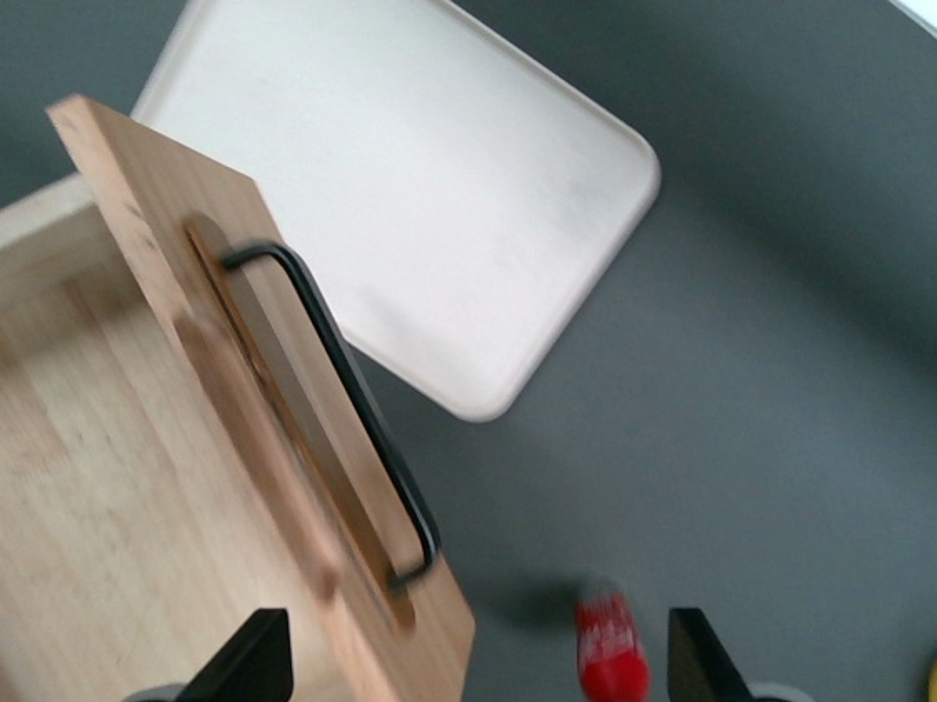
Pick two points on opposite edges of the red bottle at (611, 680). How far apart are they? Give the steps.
True span ≈ 4.9 cm
Endpoints: (581, 685), (649, 675)
Span in the image = √((649 - 581)² + (685 - 675)²) = 69 px
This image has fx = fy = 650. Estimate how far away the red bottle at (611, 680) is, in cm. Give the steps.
Depth = focal length · true span / span in the image = 650 · 4.9 / 69 = 46.2 cm
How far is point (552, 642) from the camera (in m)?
0.589
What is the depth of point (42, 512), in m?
0.361
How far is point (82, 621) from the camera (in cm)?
36.9
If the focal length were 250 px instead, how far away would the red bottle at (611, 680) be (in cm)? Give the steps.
Depth = focal length · true span / span in the image = 250 · 4.9 / 69 = 17.8 cm
